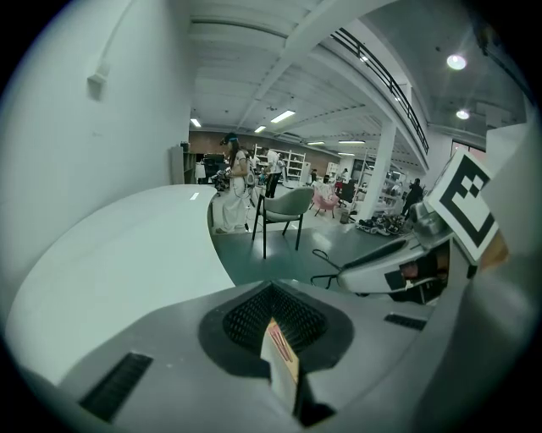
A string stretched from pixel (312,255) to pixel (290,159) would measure 15 feet.
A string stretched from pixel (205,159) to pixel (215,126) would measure 9 feet.
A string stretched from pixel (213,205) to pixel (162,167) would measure 7 feet.
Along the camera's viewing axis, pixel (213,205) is 10 feet out.
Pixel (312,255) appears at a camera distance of 5 feet.
